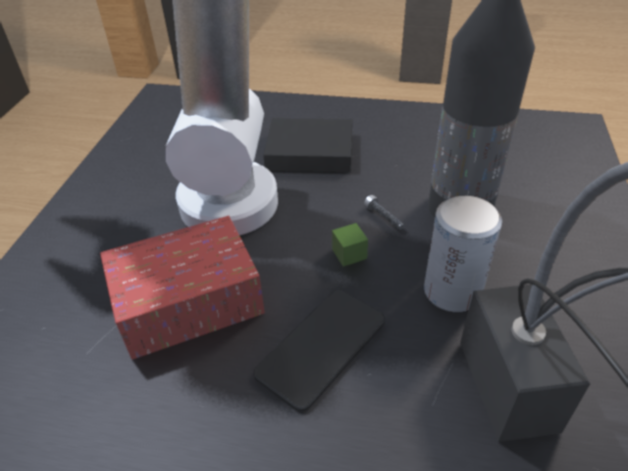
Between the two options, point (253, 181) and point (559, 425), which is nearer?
point (559, 425)

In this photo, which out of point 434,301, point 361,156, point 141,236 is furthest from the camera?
point 361,156

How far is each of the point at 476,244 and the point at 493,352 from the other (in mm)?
109

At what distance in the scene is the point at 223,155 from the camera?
0.651 meters

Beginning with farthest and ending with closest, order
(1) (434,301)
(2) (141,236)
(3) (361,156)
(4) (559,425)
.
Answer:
(3) (361,156), (2) (141,236), (1) (434,301), (4) (559,425)

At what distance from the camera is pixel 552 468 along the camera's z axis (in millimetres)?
497

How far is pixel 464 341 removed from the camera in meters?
0.581

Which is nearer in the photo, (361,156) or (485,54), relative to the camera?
(485,54)

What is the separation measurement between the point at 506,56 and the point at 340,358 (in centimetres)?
35.8

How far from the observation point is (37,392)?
22.35 inches

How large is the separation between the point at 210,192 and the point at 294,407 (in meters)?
0.289

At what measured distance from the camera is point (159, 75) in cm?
247.7

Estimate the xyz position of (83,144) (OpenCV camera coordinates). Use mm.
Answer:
(-864, -341, 2081)

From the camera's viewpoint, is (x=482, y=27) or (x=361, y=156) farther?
(x=361, y=156)

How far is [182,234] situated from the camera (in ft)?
2.110

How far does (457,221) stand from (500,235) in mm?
187

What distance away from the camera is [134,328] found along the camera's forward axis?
1.856 feet

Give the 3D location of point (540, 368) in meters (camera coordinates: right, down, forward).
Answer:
(0.192, 0.113, 0.471)

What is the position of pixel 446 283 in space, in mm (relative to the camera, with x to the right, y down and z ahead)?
(144, 51, 599)

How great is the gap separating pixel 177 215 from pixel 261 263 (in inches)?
6.15

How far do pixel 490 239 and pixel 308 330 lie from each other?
0.214 metres

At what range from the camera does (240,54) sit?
60.2 centimetres

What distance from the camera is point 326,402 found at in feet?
1.807
